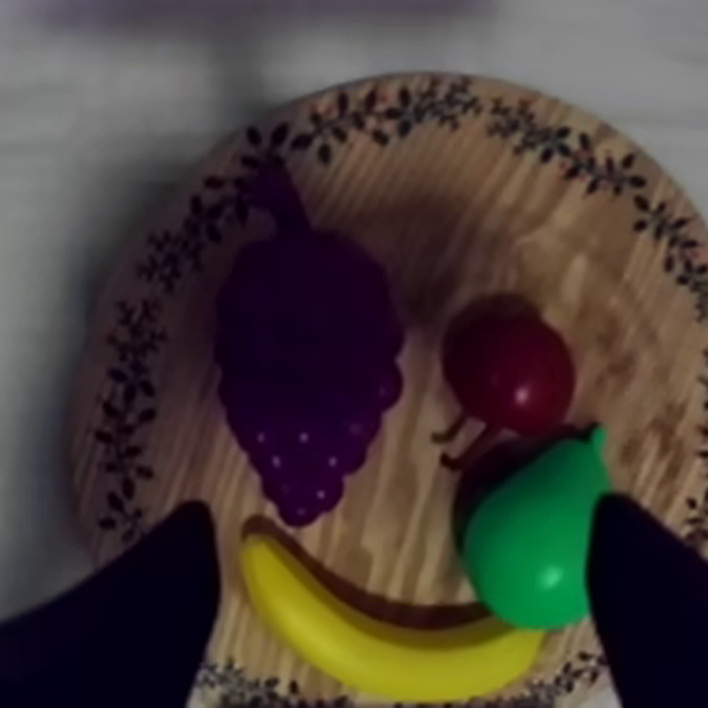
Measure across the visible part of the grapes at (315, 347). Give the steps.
Real size ≈ 6.3 cm
Opposite edges: (213, 347), (402, 347)
Size in pixels = 402 - 213 = 189 px
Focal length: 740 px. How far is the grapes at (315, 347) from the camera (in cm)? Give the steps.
Distance from the camera = focal length × real size / size in pixels = 740 × 6.3 / 189 = 24.7 cm
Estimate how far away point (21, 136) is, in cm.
23.4
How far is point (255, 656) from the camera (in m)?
0.283
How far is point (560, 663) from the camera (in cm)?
32.7
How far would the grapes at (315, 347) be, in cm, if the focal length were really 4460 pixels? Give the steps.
Distance from the camera = focal length × real size / size in pixels = 4460 × 6.3 / 189 = 148.7 cm
